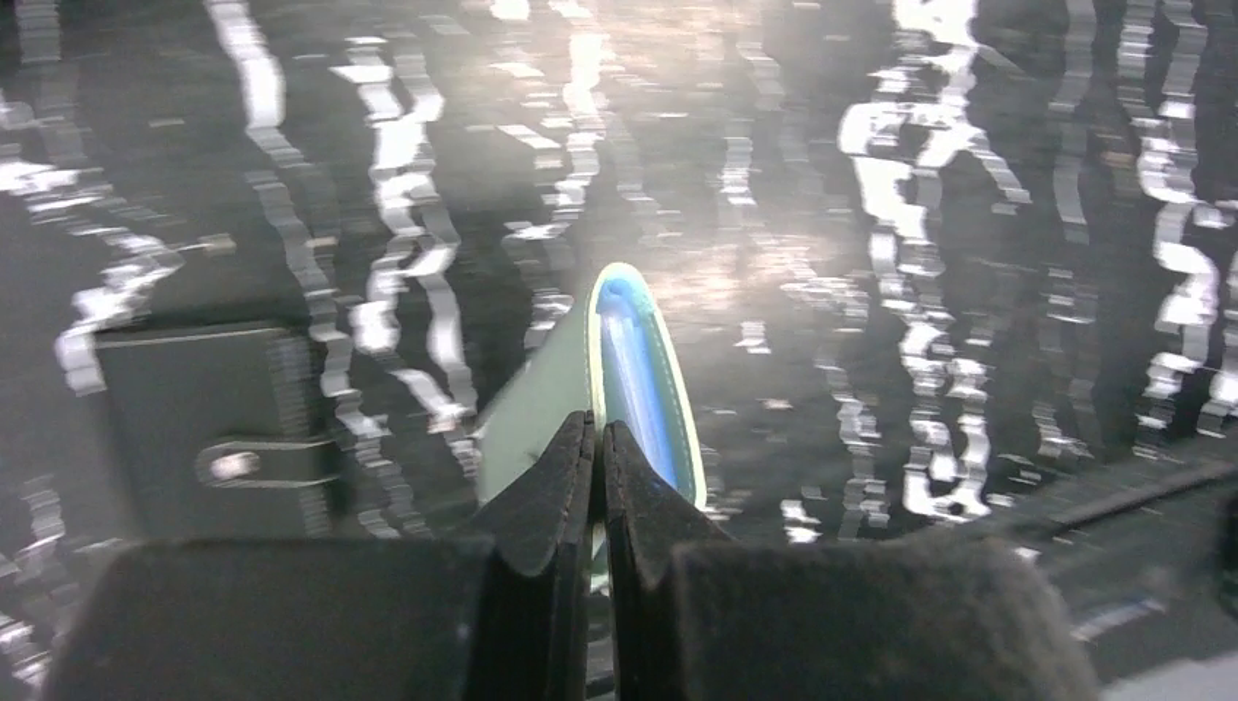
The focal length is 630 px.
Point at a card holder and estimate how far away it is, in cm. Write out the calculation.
Pixel: (225, 456)
Endpoints: (112, 438), (322, 427)
Apparent span = √((322 - 112)² + (438 - 427)²) = 210 px
True span ≈ 7.5 cm
Distance = focal length · true span / apparent span = 630 · 7.5 / 210 = 22.5 cm
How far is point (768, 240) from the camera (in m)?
0.27
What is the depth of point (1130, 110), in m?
0.28
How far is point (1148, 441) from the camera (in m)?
0.33
